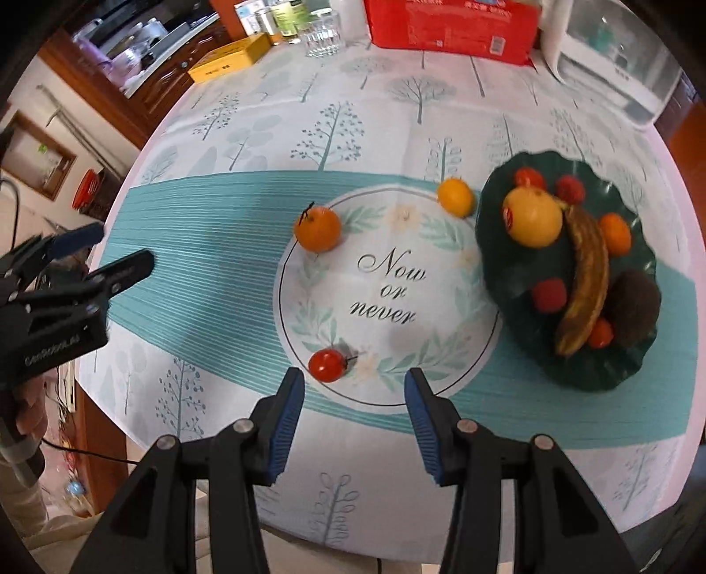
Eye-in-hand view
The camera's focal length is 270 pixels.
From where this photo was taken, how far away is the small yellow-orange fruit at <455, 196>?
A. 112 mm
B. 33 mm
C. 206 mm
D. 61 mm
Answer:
C. 206 mm
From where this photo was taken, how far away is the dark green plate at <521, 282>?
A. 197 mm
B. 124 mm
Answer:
A. 197 mm
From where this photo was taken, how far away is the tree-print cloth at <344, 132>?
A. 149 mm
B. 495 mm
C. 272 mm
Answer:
C. 272 mm
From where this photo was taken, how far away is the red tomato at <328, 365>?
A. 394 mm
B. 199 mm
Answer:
B. 199 mm
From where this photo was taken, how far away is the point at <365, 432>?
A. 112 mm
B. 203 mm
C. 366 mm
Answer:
B. 203 mm
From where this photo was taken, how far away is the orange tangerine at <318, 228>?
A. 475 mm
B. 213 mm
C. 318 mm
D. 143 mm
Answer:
B. 213 mm
